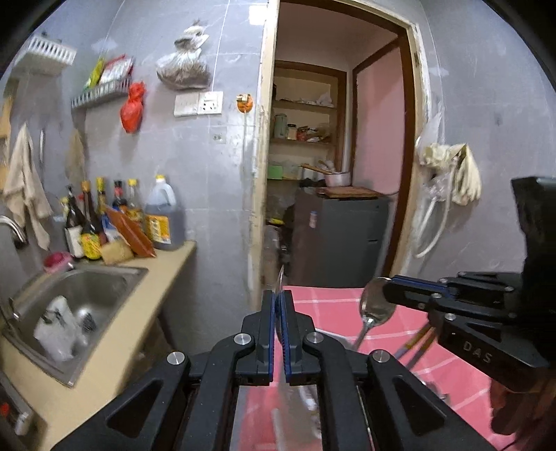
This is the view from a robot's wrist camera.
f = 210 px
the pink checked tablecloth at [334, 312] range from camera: 437 mm
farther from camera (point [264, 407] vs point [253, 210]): point [253, 210]
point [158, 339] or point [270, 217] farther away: point [270, 217]
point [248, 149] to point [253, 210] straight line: 221 mm
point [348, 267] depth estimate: 1330 mm
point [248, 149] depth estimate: 679 mm
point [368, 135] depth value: 1454 mm
